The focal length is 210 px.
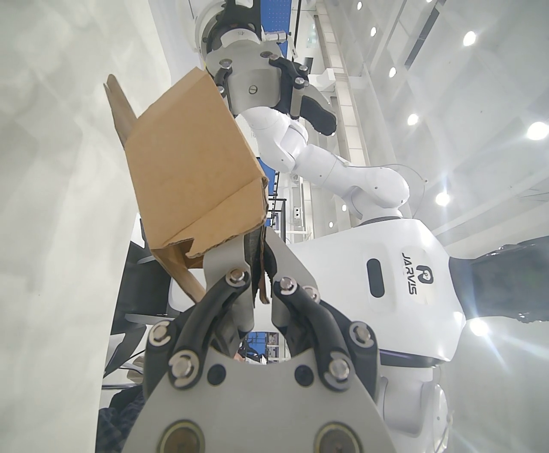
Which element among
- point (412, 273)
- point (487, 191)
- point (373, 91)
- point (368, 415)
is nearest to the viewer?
point (368, 415)

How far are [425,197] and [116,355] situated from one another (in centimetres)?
520.2

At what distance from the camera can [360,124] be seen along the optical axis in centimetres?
537.2

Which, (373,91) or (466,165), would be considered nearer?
(466,165)

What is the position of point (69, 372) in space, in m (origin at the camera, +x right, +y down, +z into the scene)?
(-0.237, 0.175, 0.228)

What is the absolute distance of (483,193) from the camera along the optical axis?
3.12 meters

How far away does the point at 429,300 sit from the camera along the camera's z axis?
1.076 feet

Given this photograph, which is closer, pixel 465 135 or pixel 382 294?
pixel 382 294

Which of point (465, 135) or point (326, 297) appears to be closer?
point (326, 297)

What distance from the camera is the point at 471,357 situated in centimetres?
297.5

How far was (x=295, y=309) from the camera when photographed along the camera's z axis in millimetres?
78

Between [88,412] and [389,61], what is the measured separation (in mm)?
6880

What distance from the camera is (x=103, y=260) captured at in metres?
0.30

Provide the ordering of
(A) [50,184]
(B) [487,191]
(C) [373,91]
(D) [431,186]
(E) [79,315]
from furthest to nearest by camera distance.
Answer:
(C) [373,91], (D) [431,186], (B) [487,191], (E) [79,315], (A) [50,184]

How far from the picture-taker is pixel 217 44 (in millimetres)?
200

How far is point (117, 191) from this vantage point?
324mm

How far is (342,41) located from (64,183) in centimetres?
820.3

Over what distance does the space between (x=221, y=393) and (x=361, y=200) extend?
0.56m

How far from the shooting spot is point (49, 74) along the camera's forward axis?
19.0 cm

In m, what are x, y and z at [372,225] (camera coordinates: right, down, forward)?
(0.235, -0.011, 0.431)

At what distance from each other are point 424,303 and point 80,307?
511 mm

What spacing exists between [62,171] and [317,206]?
5.81 meters

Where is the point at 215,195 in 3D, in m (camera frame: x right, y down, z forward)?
(-0.024, -0.018, 0.106)
